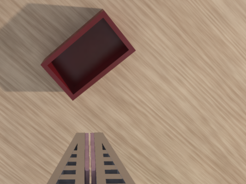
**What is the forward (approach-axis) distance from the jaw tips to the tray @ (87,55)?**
It's 320 mm.

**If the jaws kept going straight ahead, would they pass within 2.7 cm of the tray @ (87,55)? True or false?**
True.

